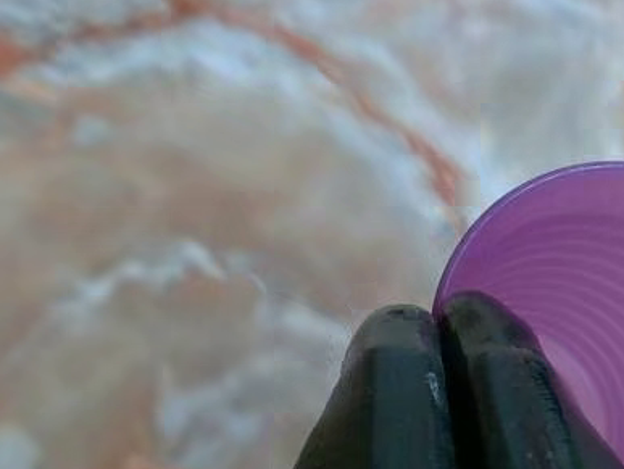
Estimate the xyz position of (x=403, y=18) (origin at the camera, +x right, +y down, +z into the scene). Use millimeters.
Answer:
(58, -133, 403)

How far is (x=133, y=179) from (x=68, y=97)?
0.071 metres

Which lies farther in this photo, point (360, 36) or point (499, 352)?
point (360, 36)

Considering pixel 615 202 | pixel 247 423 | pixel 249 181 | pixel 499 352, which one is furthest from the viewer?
pixel 249 181

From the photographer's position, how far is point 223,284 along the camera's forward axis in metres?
0.270

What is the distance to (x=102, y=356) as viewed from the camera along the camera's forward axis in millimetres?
248

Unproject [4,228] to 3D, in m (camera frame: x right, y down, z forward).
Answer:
(-0.129, -0.002, 0.288)

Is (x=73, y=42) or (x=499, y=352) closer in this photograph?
(x=499, y=352)

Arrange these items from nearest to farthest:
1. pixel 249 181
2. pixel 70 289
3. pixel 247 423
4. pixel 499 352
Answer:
pixel 499 352 → pixel 247 423 → pixel 70 289 → pixel 249 181

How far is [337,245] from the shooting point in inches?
11.20

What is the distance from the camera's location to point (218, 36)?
38.3 cm

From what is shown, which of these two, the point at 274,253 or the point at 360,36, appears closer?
the point at 274,253

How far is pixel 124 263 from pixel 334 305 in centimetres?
8.8

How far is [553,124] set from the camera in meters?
0.344

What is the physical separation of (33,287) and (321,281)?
11.5cm

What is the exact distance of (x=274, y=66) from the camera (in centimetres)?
36.6

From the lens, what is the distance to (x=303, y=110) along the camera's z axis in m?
0.343

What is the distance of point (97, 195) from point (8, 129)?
65mm

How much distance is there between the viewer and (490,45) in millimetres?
389

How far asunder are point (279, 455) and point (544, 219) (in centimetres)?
13.5

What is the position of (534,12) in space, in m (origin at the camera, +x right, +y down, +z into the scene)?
(0.146, -0.145, 0.416)

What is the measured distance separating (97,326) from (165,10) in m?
0.218

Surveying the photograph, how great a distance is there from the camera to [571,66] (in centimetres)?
38.0
